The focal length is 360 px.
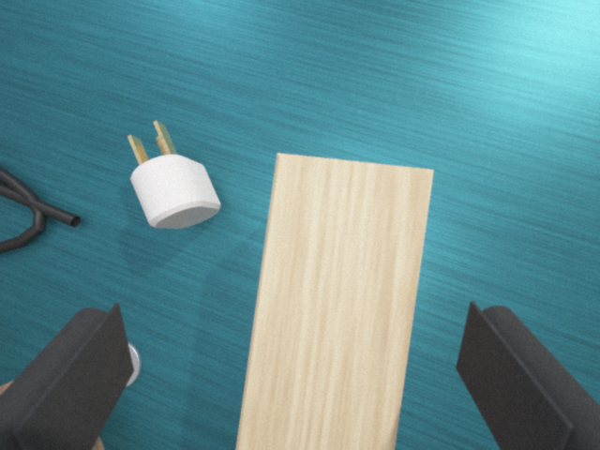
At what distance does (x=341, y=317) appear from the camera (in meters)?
0.099

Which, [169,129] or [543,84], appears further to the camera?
[169,129]

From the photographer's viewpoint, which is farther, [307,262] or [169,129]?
[169,129]

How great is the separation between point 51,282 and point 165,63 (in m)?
0.125

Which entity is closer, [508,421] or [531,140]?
[508,421]

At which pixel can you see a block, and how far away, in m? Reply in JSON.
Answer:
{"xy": [334, 306], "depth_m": 0.099}

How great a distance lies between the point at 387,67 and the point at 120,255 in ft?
0.507

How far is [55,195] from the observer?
183 mm

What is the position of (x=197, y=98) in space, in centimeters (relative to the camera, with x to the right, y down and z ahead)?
(-4.9, -6.1, 17.2)

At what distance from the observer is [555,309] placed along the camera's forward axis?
14.5 centimetres

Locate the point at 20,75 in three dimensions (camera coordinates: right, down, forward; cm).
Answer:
(-14.8, -7.9, 18.9)

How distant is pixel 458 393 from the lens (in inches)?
5.91

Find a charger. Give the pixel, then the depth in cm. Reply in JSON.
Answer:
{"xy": [172, 186], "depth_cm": 13.4}

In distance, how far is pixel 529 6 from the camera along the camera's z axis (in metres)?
0.149

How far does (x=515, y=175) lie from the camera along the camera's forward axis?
149mm

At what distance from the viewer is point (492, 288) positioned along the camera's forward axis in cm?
14.9

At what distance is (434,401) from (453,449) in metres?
0.021

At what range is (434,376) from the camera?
15.2 centimetres

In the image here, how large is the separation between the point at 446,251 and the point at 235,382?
0.367 feet
